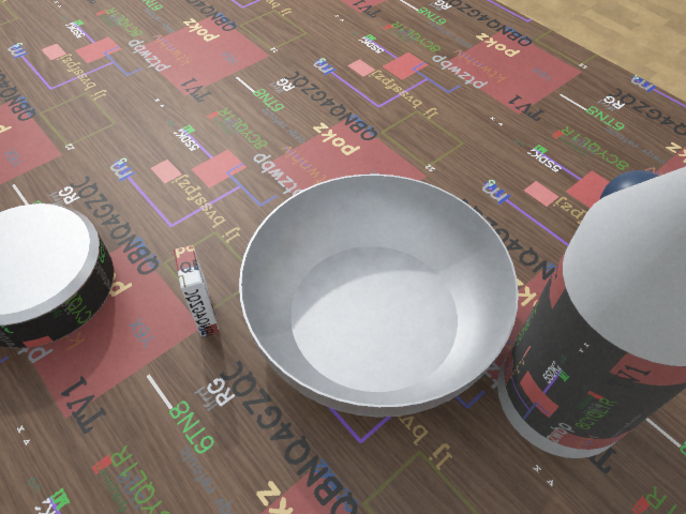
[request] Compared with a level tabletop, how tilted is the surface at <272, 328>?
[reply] 43 deg
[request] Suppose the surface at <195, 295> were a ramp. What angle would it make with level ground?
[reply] 90 deg
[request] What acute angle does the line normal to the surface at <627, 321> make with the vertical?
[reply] 90 deg
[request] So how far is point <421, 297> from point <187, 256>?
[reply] 14.0 cm
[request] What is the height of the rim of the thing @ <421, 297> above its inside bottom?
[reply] 4.1 cm
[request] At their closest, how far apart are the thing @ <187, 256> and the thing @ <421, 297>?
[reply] 1.8 cm
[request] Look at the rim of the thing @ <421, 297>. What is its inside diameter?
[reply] 14.5 cm
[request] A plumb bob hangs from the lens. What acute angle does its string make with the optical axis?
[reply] 36 deg
